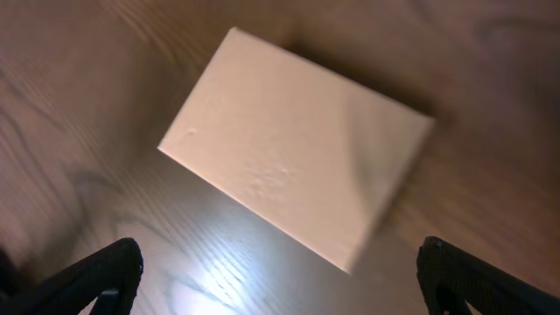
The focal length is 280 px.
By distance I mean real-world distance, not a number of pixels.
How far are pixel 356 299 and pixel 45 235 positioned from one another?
430 millimetres

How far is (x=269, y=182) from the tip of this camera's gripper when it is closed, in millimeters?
142

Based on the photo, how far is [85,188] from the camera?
398 millimetres

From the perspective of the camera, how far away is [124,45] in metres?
0.418

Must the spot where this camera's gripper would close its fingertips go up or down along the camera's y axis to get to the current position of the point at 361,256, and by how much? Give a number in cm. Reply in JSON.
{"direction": "down", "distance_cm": 7.4}

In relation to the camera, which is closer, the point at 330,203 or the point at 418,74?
the point at 330,203

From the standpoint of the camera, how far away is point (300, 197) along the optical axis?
0.228 meters

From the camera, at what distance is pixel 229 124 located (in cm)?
25.0

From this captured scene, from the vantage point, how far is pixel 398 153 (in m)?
0.217

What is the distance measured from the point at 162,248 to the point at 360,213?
0.867ft

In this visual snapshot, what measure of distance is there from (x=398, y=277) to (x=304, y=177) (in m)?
0.167

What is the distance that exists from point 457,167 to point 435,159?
0.075ft

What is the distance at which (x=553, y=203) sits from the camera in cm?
27.7

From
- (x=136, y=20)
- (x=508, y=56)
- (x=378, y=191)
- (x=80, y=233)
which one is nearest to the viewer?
(x=378, y=191)

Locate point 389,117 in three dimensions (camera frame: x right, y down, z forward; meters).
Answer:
(0.088, -0.030, 0.223)

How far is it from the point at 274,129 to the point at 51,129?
389 mm

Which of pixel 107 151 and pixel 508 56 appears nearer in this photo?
pixel 508 56

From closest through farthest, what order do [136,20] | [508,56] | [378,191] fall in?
[378,191]
[508,56]
[136,20]

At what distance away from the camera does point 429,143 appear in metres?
0.309

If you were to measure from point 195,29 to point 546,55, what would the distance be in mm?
416

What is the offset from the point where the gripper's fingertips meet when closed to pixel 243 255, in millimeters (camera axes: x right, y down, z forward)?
(-40, 82, 241)

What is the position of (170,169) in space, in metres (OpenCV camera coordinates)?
(-0.141, 0.017, 0.373)

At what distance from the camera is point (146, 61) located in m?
0.406

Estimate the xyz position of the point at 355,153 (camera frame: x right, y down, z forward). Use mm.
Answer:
(62, -2, 224)

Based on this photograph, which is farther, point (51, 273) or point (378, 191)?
point (51, 273)

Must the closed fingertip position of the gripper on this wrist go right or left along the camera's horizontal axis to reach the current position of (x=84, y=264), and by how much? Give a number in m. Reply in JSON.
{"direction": "left", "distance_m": 0.049}

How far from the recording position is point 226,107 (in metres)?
0.253
